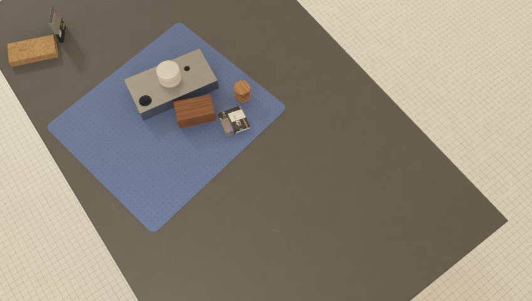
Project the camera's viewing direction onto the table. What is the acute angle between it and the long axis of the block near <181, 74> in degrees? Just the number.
62
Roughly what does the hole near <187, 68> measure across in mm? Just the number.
11
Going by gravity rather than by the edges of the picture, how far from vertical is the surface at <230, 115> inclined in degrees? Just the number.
79
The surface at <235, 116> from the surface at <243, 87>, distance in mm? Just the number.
54
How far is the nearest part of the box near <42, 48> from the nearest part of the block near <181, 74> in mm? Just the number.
154
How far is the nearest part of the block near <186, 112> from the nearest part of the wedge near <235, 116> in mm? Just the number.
5
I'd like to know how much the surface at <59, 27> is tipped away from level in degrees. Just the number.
89
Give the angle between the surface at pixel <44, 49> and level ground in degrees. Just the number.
0
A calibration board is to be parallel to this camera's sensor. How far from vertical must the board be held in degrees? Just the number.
65
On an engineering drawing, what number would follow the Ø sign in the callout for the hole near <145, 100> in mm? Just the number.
23
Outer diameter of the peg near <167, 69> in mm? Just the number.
39
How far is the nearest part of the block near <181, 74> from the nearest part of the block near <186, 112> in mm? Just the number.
7
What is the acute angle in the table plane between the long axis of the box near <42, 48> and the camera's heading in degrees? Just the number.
74
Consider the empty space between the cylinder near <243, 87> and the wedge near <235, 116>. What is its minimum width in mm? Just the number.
6
